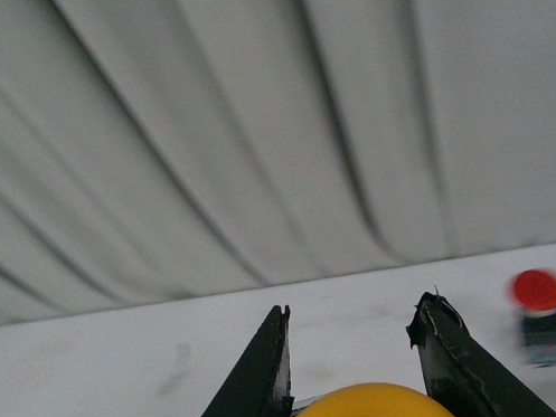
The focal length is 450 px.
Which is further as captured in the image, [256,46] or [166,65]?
[166,65]

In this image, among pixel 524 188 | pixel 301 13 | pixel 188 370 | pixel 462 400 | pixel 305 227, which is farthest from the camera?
pixel 188 370

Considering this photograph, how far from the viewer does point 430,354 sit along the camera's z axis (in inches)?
3.43

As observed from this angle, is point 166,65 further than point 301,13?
Yes

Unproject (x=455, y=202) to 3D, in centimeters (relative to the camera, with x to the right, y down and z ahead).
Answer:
(16.0, -0.5, 39.2)

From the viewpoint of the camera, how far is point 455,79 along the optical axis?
0.306 m

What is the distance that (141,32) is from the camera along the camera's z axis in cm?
34.2

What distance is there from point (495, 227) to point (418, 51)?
0.200 metres

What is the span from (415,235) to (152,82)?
0.280 metres

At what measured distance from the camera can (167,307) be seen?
0.616 metres

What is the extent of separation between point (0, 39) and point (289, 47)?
0.775 ft

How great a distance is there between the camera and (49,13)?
0.356 meters

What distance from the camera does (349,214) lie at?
0.422m

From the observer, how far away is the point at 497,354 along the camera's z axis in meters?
0.363

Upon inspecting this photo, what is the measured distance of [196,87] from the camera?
1.210 feet

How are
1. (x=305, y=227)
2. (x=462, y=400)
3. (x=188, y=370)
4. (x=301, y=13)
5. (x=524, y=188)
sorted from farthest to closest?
(x=188, y=370) → (x=305, y=227) → (x=524, y=188) → (x=301, y=13) → (x=462, y=400)

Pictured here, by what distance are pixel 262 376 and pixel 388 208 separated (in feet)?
1.166

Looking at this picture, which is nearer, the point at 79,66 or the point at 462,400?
the point at 462,400

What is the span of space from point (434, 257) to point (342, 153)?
17.1cm

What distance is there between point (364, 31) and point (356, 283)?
0.945 feet

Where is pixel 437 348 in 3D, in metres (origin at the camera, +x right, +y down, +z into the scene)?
(0.030, 0.026, 0.082)

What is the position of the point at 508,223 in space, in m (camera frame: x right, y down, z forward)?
(0.216, 0.014, 0.405)

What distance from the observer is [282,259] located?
0.500 metres
